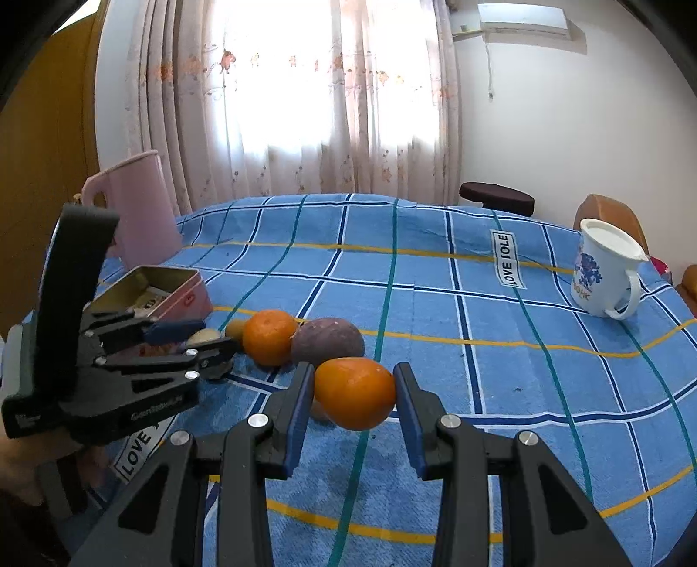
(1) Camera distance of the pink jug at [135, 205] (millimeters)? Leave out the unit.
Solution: 341
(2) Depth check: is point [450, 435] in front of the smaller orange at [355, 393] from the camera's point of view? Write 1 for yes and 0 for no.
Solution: 1
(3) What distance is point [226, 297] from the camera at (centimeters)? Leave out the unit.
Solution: 29.2
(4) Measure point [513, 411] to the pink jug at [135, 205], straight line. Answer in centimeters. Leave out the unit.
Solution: 59.0
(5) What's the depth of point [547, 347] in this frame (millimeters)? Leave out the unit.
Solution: 195
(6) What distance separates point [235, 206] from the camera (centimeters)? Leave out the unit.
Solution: 45.3
